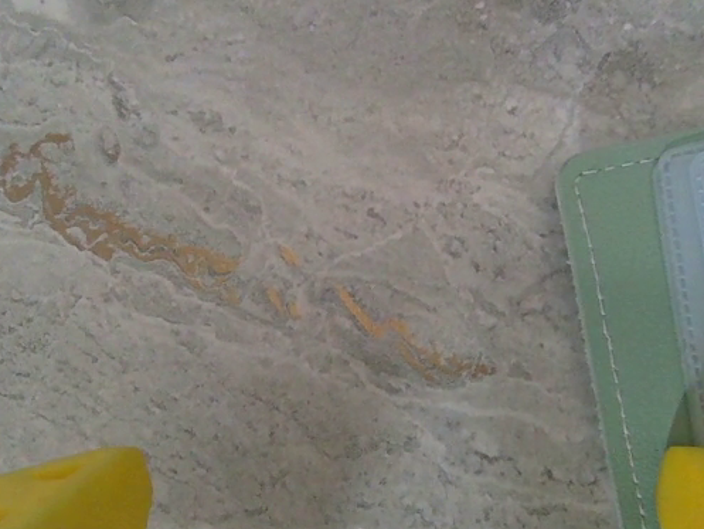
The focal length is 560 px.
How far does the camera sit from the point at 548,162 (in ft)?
0.32

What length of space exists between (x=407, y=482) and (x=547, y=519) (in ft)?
0.09

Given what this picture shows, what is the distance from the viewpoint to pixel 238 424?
4.54 inches

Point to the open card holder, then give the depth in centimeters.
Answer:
[606,298], 9.3 centimeters

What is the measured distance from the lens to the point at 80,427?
126 mm

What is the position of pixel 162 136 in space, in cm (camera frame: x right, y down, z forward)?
(-4.0, -2.7, 12.0)

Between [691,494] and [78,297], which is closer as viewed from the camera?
[691,494]

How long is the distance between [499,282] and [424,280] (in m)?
0.01

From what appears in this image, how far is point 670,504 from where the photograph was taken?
0.09 metres

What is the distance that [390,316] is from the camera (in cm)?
10.7

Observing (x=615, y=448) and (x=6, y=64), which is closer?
(x=615, y=448)

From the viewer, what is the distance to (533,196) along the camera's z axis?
99 mm

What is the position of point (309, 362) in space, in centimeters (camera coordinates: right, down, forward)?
(-0.8, 1.9, 11.1)

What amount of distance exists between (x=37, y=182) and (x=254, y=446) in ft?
0.25

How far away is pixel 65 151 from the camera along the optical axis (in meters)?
0.13

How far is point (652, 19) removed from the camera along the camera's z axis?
0.306 feet

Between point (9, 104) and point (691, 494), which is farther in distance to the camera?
point (9, 104)

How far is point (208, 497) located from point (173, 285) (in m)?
0.04
